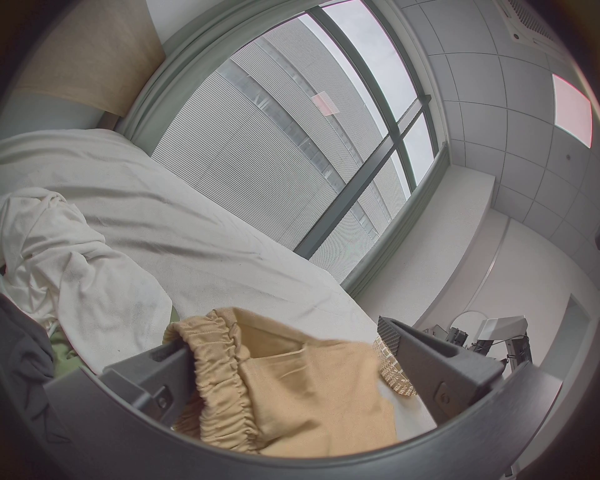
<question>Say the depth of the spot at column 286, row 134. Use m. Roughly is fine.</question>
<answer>Roughly 1.0 m from the viewpoint.</answer>
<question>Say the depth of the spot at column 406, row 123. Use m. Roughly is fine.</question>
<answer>Roughly 1.3 m from the viewpoint.</answer>
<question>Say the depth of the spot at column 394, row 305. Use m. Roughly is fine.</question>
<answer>Roughly 1.7 m from the viewpoint.</answer>
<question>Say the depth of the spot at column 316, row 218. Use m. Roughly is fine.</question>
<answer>Roughly 1.4 m from the viewpoint.</answer>
